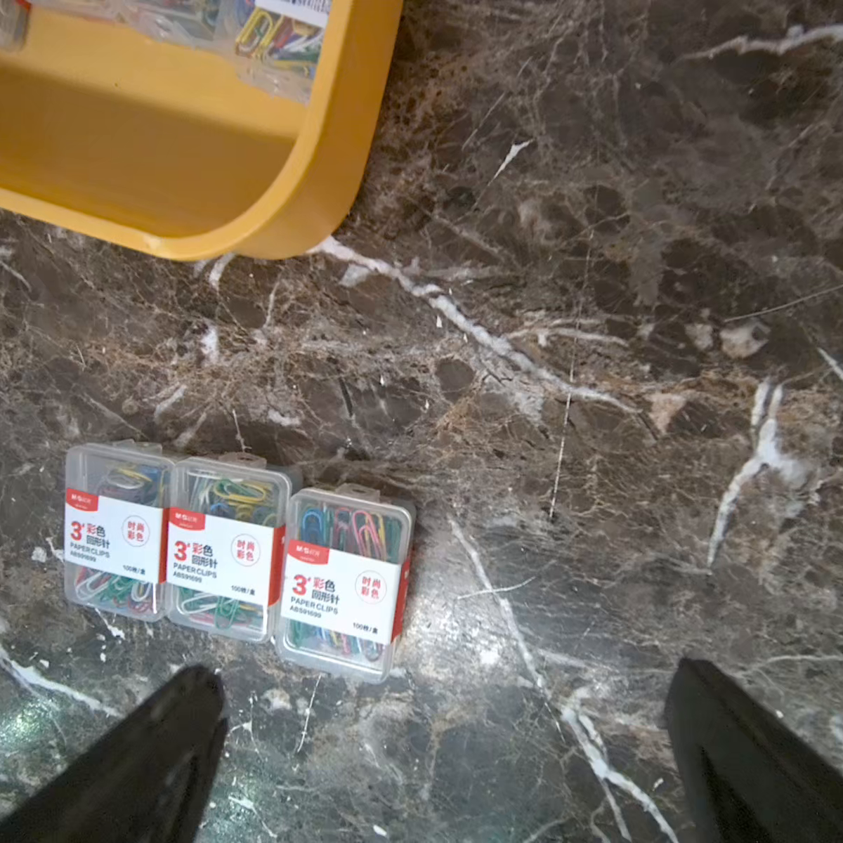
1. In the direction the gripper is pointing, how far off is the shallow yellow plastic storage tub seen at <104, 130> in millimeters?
Roughly 177 mm
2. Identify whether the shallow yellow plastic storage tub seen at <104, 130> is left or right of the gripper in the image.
Left
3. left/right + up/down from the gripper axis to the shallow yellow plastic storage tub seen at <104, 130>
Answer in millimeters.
Left 154 mm; up 102 mm
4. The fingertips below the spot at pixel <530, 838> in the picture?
No
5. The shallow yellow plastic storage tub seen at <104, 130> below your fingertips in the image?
No
